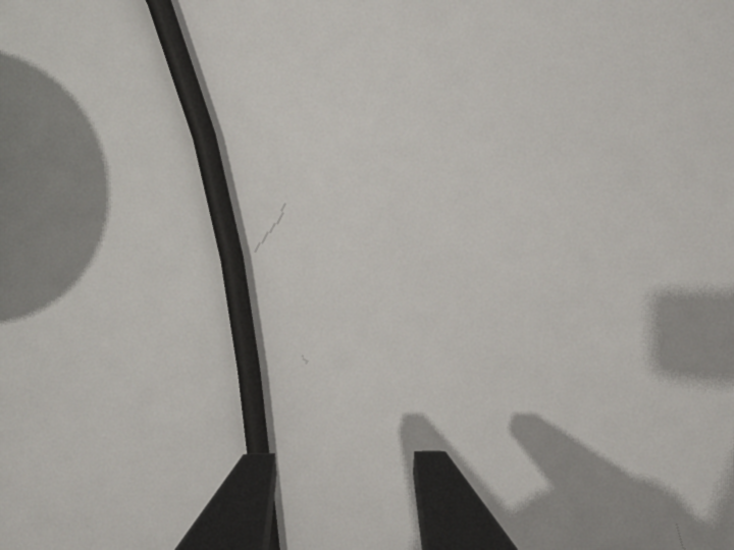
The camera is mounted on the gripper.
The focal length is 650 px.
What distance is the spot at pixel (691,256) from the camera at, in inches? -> I'd estimate 8 in.
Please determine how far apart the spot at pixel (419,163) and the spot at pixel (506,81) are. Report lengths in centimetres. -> Best guess: 3 cm.
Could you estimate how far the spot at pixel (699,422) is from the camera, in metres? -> About 0.20 m from the camera.
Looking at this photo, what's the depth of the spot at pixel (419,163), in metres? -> Its depth is about 0.19 m.
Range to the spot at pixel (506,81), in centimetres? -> 19 cm, roughly.
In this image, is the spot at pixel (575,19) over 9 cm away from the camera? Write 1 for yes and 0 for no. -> 1
